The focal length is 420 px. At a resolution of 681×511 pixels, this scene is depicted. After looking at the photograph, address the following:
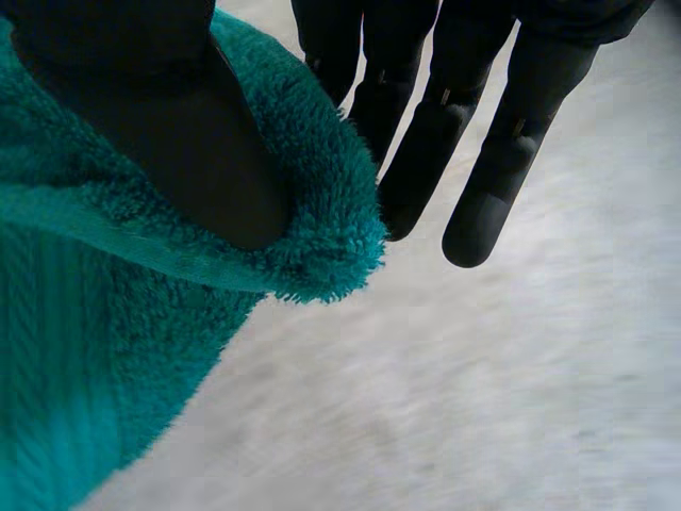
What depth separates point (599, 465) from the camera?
0.618 metres

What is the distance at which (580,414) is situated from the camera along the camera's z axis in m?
0.637

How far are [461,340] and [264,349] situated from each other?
29.4 centimetres

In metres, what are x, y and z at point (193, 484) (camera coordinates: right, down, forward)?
(-0.174, 0.281, 0.502)

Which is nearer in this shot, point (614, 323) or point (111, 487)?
point (111, 487)

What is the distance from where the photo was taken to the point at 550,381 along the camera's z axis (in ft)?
2.111

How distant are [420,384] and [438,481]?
12.5 cm

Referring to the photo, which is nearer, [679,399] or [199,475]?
[199,475]

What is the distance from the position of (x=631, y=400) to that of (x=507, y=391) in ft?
0.737

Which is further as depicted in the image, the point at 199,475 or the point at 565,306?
the point at 565,306

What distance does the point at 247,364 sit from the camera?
564 millimetres

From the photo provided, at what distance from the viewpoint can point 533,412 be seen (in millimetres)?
621

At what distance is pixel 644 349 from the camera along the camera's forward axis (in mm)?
697

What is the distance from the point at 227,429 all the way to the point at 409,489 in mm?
248

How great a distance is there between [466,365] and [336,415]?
0.686 ft

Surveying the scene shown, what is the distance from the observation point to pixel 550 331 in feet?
2.208

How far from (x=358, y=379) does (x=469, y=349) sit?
181 mm

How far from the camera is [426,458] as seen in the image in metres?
0.559

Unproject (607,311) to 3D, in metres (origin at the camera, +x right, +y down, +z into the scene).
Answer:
(0.460, 0.101, 0.707)

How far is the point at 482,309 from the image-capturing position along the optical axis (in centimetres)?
66.0

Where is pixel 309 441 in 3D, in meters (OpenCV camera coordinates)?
(-0.036, 0.245, 0.541)
